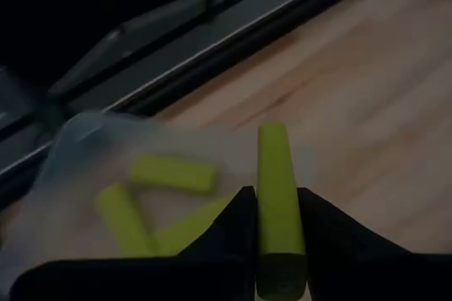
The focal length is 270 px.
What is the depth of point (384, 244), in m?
0.06
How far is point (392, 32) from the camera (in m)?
0.29
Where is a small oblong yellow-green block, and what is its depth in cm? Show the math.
Pixel: (163, 170)
Opposite edges: (131, 165), (216, 179)
Span in the image = √((216 − 131)² + (179 − 165)²) = 86 px
Actual span ≈ 7.8 cm
Distance = focal length × actual span / span in the image = 270 × 7.8 / 86 = 24.5 cm
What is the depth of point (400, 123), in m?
0.25
